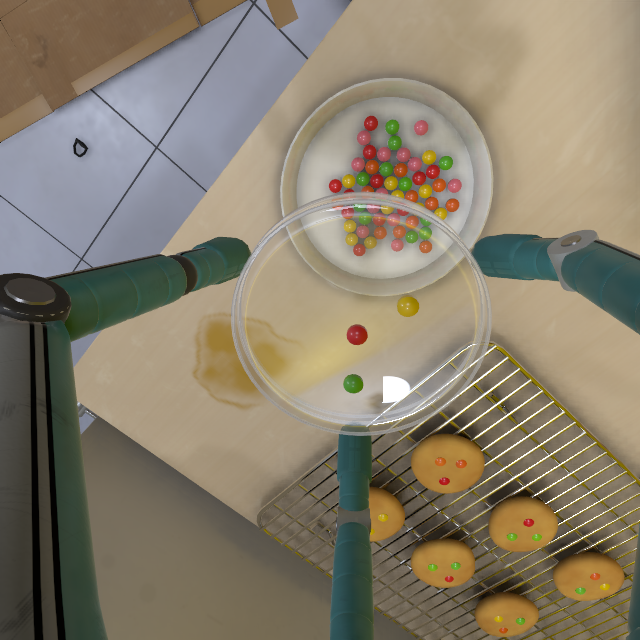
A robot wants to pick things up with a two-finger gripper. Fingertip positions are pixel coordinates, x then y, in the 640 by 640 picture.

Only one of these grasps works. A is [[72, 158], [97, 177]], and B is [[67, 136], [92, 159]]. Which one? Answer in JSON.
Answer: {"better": "B", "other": "misses"}

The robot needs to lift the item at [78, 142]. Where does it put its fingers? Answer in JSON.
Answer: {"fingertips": [[69, 139], [91, 155]]}

